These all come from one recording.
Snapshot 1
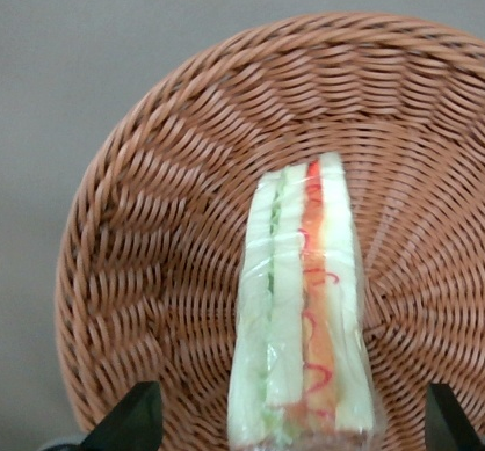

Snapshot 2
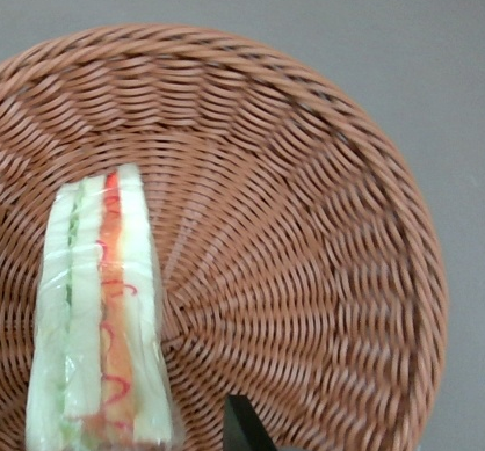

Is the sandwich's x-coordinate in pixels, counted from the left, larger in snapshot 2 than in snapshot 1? no
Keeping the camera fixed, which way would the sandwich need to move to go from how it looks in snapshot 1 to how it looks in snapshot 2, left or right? left
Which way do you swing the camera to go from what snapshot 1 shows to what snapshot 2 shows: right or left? right
